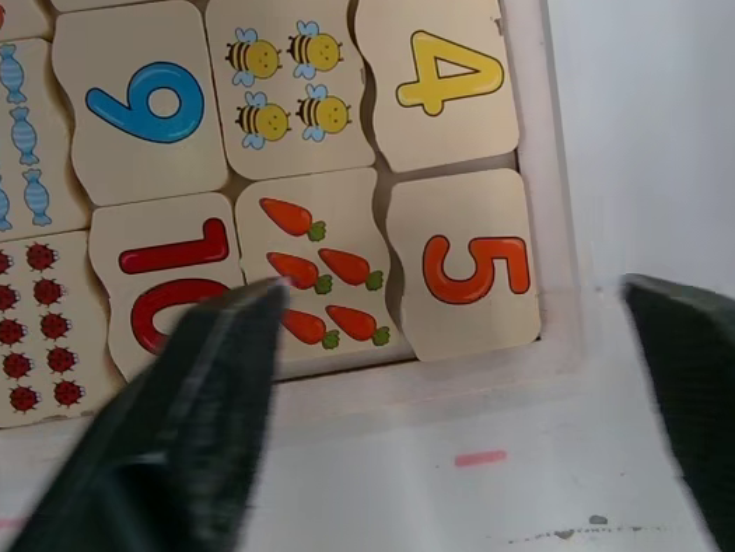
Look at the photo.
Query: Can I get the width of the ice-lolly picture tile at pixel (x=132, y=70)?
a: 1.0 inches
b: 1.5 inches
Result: a
